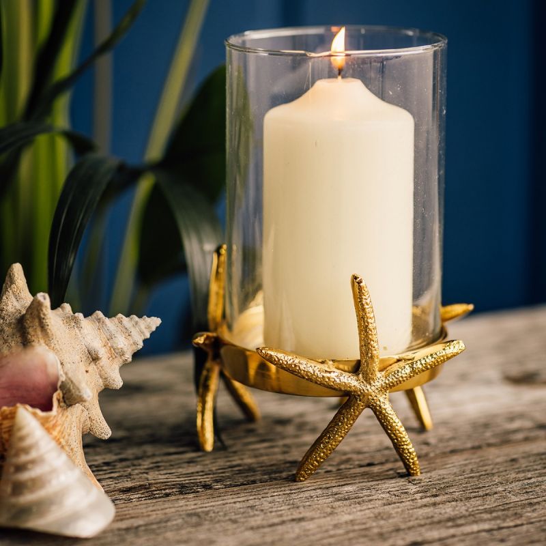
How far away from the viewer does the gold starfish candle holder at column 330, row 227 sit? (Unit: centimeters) 52.1 cm.
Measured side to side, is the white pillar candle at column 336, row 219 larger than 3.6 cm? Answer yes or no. Yes.
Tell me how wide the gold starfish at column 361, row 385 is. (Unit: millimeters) 88 mm.
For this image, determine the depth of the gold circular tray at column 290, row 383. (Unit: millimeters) 522 mm.
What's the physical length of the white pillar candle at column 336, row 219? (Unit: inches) 5.0 in.
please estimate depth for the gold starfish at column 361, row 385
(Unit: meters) 0.518 m.
